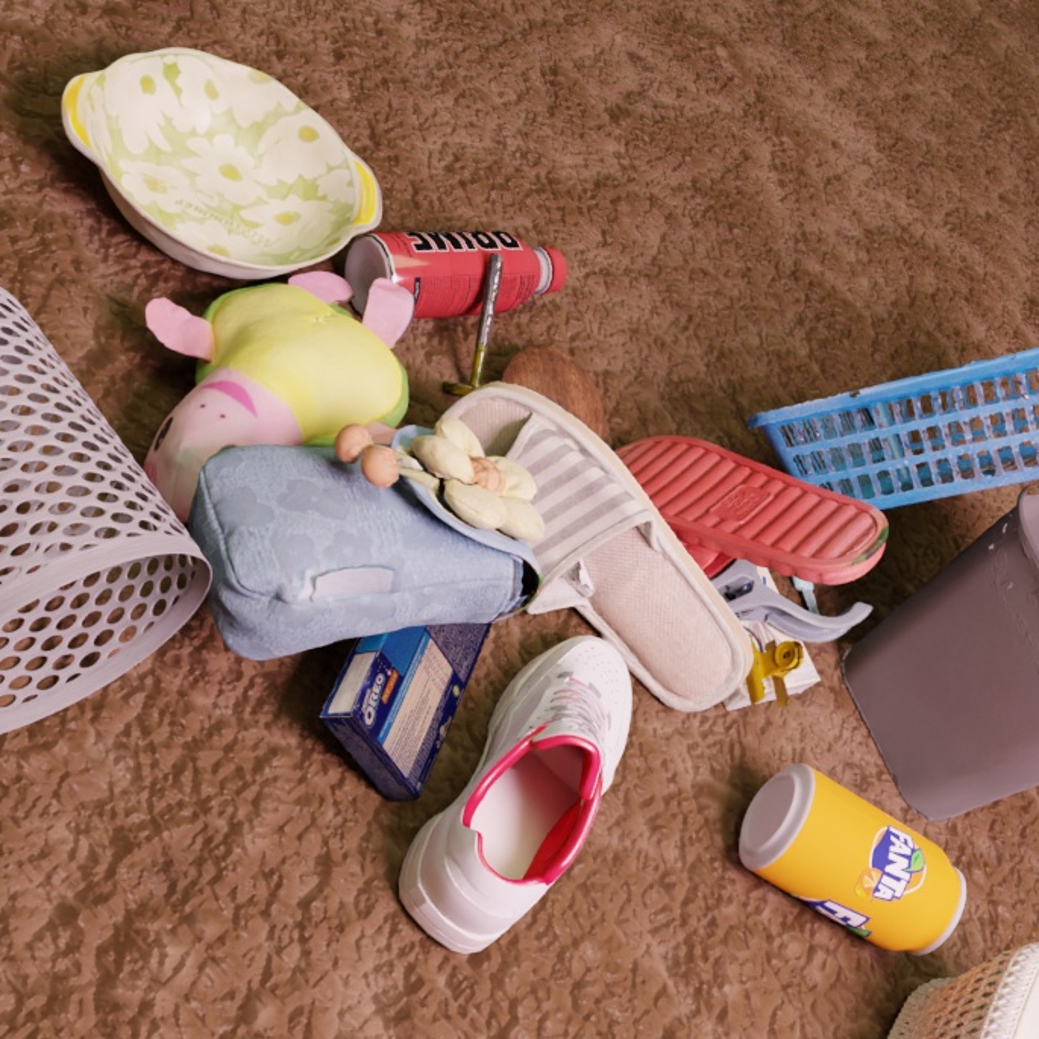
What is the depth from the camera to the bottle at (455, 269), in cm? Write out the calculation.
Edges: (342, 275), (568, 272)
Actual size across the line of sight: about 16.8 cm
Apparent size = sqrt((568 - 342)^2 + (275 - 272)^2) = 226 px
Focal length: about 1390 px
Depth = focal length * actual size / apparent size = 1390 * 16.8 / 226 = 103.3 cm
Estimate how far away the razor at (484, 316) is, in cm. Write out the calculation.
Edges: (501, 257), (451, 395)
Actual size across the line of sight: about 10.7 cm
Apparent size = sqrt((501 - 451)^2 + (395 - 257)^2) = 147 px
Depth = focal length * actual size / apparent size = 1390 * 10.7 / 147 = 101.2 cm
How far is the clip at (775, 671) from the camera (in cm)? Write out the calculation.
Edges: (784, 639), (784, 705)
Actual size across the line of sight: about 4.6 cm
Apparent size = 705 - 639 = 66 px
Depth = focal length * actual size / apparent size = 1390 * 4.6 / 66 = 96.9 cm
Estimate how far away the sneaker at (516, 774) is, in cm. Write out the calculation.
Edges: (616, 649), (437, 942)
Actual size across the line of sight: about 20.5 cm
Apparent size = sqrt((616 - 437)^2 + (942 - 649)^2) = 343 px
Depth = focal length * actual size / apparent size = 1390 * 20.5 / 343 = 83.1 cm
